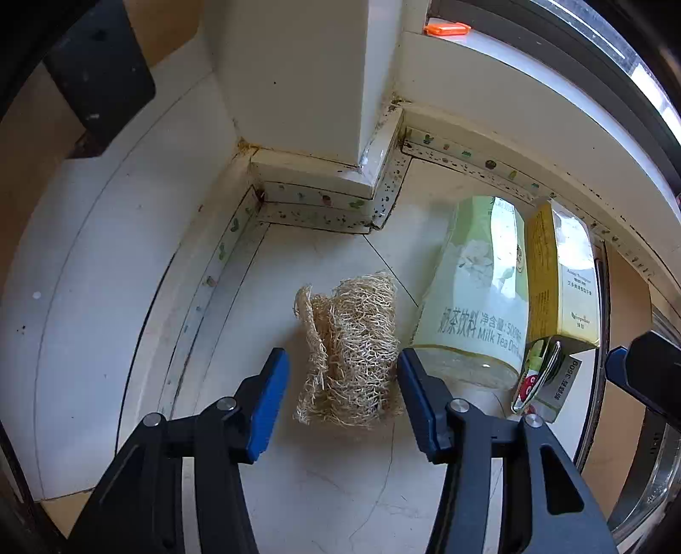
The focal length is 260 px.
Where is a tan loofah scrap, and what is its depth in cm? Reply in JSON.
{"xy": [350, 349], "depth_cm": 11.7}
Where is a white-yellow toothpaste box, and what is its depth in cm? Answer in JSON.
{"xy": [561, 281], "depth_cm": 13.2}
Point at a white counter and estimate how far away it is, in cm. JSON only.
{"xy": [323, 481], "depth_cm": 13.5}
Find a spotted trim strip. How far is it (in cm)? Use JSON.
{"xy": [323, 204], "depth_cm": 18.5}
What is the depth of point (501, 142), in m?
0.175
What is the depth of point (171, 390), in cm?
14.4
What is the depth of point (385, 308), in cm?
12.7
